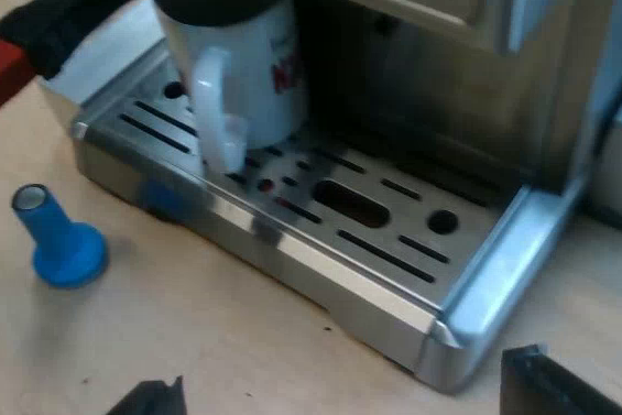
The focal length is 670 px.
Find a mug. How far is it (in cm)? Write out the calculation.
Position in the image: (241, 71)
Opposite edges: (183, 82), (300, 65)
Size in the image = √((300 − 183)² + (82 − 65)²) = 118 px
Real size ≈ 7.3 cm
Depth = focal length × real size ÷ size in the image = 670 × 7.3 ÷ 118 = 41.4 cm
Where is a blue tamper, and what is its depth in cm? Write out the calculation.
Position in the image: (59, 241)
Opposite edges: (11, 206), (96, 277)
Size in the image = √((96 − 11)² + (277 − 206)²) = 111 px
Real size ≈ 7.2 cm
Depth = focal length × real size ÷ size in the image = 670 × 7.2 ÷ 111 = 43.5 cm
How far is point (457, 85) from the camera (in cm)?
39.6
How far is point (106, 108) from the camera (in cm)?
48.3
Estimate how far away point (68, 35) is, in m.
0.319
